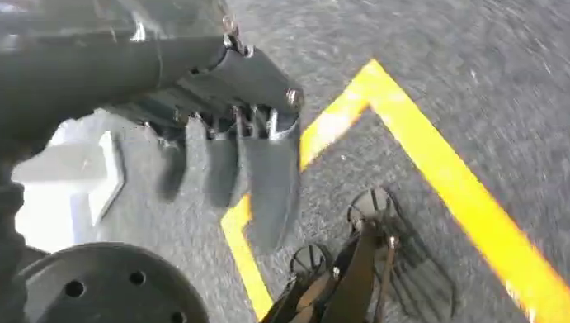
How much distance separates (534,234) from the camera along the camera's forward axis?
49.0 centimetres

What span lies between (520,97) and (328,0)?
41.2cm

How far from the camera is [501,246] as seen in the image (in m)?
0.515

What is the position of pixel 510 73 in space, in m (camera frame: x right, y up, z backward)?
(0.317, 0.124, -0.513)

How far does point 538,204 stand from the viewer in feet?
1.603

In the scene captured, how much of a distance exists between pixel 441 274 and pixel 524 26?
37.6 centimetres

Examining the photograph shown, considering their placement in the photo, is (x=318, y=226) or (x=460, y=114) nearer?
(x=460, y=114)

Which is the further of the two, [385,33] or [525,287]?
[385,33]

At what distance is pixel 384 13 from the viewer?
66.3cm

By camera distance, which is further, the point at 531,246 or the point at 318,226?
the point at 318,226

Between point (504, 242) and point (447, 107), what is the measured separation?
216 mm

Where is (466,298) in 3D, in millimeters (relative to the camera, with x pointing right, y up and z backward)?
(267, -202, -529)

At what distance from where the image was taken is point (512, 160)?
510mm

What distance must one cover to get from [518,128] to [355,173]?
271mm

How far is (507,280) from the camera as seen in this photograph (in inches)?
19.85

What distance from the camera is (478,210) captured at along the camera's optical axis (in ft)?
1.765

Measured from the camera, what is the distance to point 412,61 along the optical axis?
0.619m

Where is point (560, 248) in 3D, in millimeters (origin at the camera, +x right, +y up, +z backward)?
(358, -113, -470)

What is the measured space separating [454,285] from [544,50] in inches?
13.84

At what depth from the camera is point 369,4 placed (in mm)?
684

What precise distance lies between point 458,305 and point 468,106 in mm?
299
